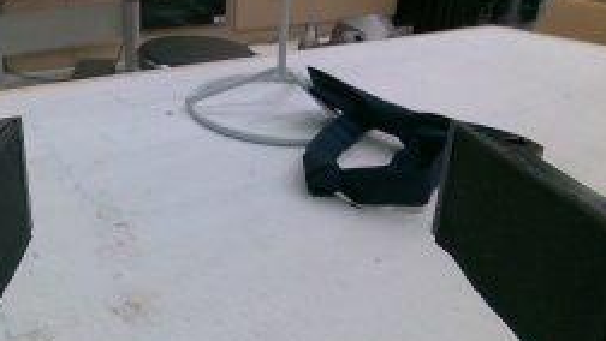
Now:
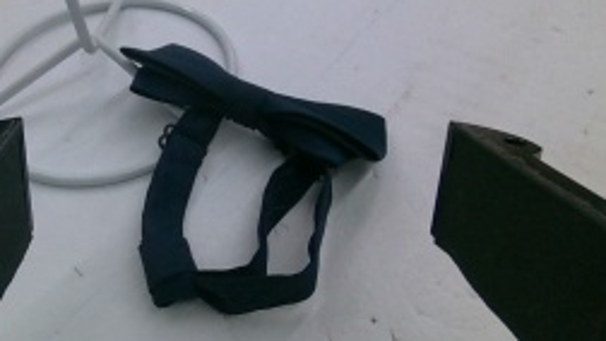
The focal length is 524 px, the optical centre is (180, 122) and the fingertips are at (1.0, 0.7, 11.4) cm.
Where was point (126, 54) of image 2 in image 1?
[310, 71]
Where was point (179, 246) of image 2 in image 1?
[332, 159]
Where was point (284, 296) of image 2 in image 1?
[406, 195]
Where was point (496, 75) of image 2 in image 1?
[595, 156]
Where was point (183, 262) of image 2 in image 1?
[334, 164]
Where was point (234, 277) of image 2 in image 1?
[372, 173]
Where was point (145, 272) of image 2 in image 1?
[304, 169]
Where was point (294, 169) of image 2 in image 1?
[419, 149]
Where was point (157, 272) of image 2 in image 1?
[314, 164]
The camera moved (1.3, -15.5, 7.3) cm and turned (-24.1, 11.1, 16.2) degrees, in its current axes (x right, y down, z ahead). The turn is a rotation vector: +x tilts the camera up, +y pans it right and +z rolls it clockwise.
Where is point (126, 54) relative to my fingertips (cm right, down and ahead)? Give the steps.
Match in image 1: (310, 71)
Lens distortion: small
With the camera's turn undone = (310, 71) rotated by (24.1, -11.1, -16.2) degrees = (162, -195)
Disparity in y = -195 - 54 = -249 px
Pixels from centre = -195 - 122 = -317 px
Depth = (focal length * move down - pixels from centre * move ahead) / disparity = (524 * (-15.5) - (-317) * 7.3) / (-249) = (-8122 - (-2314.1)) / (-249) = -5807.9 / (-249) = 23.3 cm
Right of the camera = (x - centre x) * depth / focal length = (126 - 180) * 23.3 / 524 = -2.4 cm
Down from the camera = (y - centre y) * depth / focal length = (54 - 122) * 23.3 / 524 = -3.0 cm
From the fingertips = (right, down, depth) - fingertips = (-2.4, -3.0, 23.3) - (1.0, 0.7, 11.4) = (-3.4, -3.7, 11.9) cm
Is that point where the fingertips would close? no
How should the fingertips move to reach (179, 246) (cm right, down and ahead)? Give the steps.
Match in image 1: (332, 159)
Lens distortion: small
With the camera's turn undone = (332, 159) rotated by (24.1, -11.1, -16.2) degrees = (206, -97)
Disparity in y = -97 - 246 = -343 px
Pixels from centre = -97 - 122 = -219 px
Depth = (focal length * move down - pixels from centre * move ahead) / disparity = (524 * (-15.5) - (-219) * 7.3) / (-343) = (-8122 - (-1598.7)) / (-343) = -6523.3 / (-343) = 19.0 cm
Right of the camera = (x - centre x) * depth / focal length = (179 - 180) * 19.0 / 524 = 0.0 cm
Down from the camera = (y - centre y) * depth / focal length = (246 - 122) * 19.0 / 524 = 4.5 cm
From the fingertips = (right, down, depth) - fingertips = (0.0, 4.5, 19.0) - (1.0, 0.7, 11.4) = (-1.0, 3.8, 7.6) cm
Is that point where the fingertips would close? no
